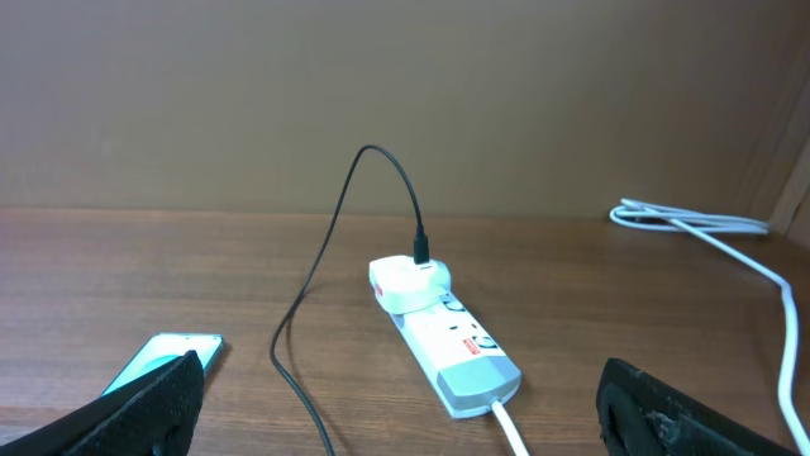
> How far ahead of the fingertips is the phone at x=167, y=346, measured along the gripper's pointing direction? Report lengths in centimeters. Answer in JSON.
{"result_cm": 21.0}
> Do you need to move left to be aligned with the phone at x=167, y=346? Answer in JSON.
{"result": true}
